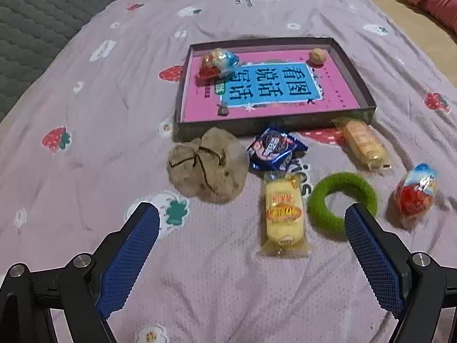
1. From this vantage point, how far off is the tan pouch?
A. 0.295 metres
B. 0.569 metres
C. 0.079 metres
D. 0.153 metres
A
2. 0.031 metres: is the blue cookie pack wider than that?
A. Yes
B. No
A
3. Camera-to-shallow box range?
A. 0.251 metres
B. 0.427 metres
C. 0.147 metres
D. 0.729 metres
B
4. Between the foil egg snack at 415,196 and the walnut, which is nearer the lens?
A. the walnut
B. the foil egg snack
B
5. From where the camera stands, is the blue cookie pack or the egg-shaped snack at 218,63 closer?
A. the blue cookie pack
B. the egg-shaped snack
A
